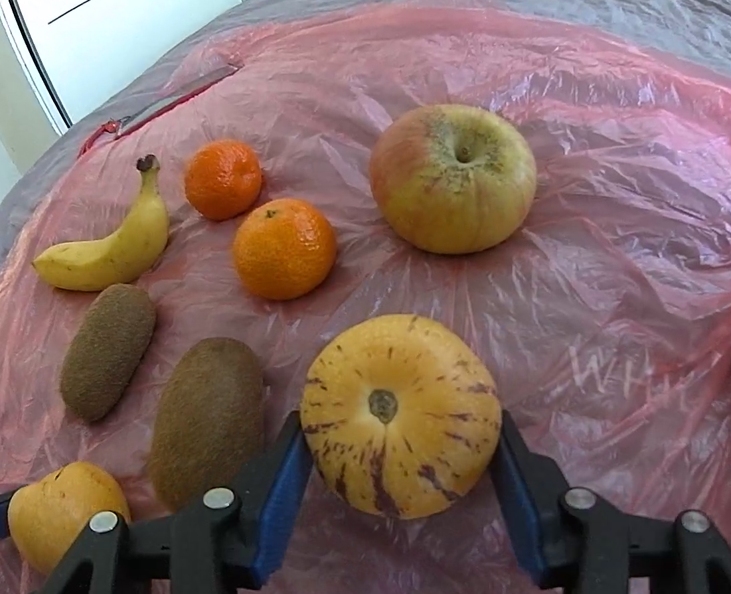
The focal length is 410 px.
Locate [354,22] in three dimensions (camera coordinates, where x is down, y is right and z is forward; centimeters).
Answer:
(-27.5, -1.7, 34.4)

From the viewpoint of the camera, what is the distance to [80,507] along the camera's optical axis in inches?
4.03

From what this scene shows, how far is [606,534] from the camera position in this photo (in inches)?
2.26

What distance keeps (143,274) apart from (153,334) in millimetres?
46

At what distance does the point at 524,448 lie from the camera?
90 millimetres

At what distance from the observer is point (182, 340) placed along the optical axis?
171 mm

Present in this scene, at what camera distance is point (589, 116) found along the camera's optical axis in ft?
0.616

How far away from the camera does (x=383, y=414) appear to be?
91 millimetres

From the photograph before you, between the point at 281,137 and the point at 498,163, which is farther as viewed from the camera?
the point at 281,137

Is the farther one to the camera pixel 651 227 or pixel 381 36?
pixel 381 36

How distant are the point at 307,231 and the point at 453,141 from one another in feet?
0.226

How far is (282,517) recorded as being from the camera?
0.265ft

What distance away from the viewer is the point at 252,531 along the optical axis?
0.227ft

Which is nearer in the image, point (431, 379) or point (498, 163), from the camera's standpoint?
point (431, 379)

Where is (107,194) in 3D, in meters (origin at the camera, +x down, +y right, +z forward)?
(-0.079, -0.199, 0.262)

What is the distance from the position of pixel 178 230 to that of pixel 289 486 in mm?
180

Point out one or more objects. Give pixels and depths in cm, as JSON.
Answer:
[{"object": "pink plastic sheet", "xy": [611, 265], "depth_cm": 14.4}]

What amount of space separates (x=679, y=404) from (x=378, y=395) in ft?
0.349
